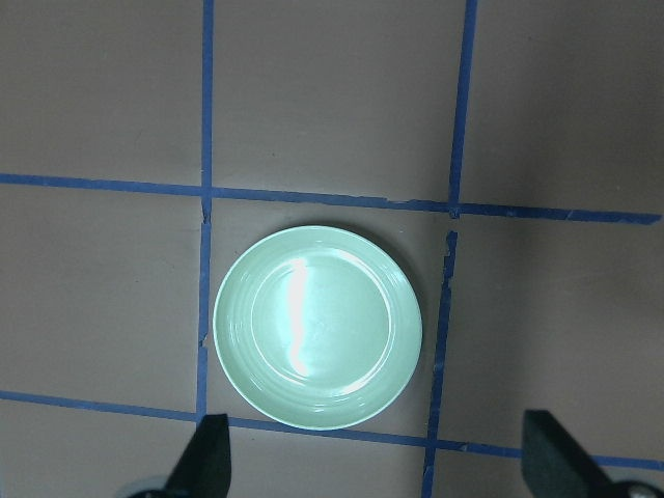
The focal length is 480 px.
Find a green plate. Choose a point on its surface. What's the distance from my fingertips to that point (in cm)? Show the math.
Where the fingertips would meet: pixel (371, 422), depth ≈ 16.0 cm
Green plate: pixel (316, 328), depth ≈ 48.2 cm
Ahead = object depth - fingertip depth = 48.2 - 16.0 = 32.2 cm
Right of the fingertips ≈ -3.2 cm
Down from the fingertips ≈ 2.2 cm
Total distance = √(ahead² + right² + down²) = √(32.2² + (-3.2)² + 2.2²) = 32.4 cm
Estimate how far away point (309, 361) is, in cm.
48.8
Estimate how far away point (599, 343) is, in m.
0.462
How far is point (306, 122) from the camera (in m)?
0.457
